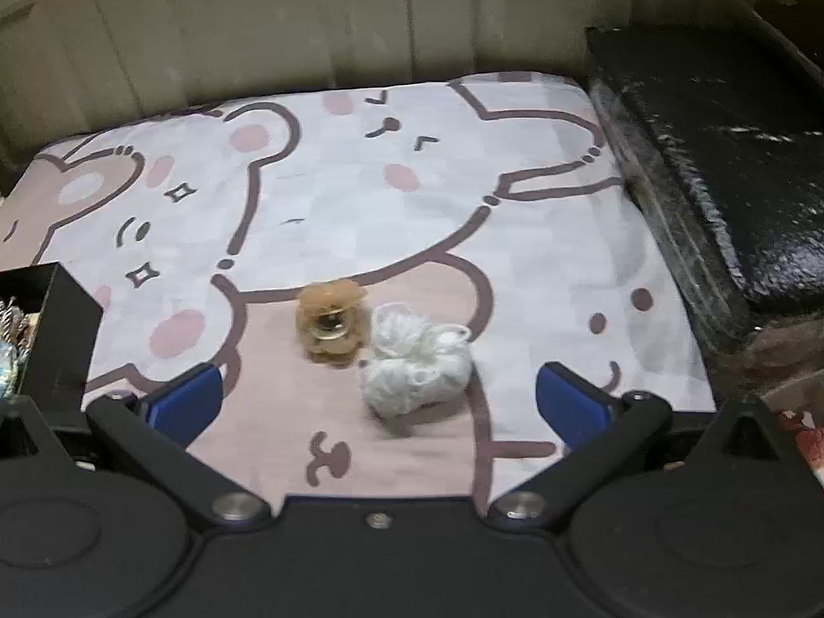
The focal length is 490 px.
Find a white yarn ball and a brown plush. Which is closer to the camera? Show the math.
White yarn ball: at (422, 364), depth: about 28.5 cm
Brown plush: at (331, 311), depth: about 31.5 cm
Compare the depths: 28.5 < 31.5
Answer: white yarn ball
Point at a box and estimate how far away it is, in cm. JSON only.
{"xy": [52, 379], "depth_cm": 29.0}
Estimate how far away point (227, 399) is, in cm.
31.5
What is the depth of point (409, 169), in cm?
43.9
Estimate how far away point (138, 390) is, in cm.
32.3
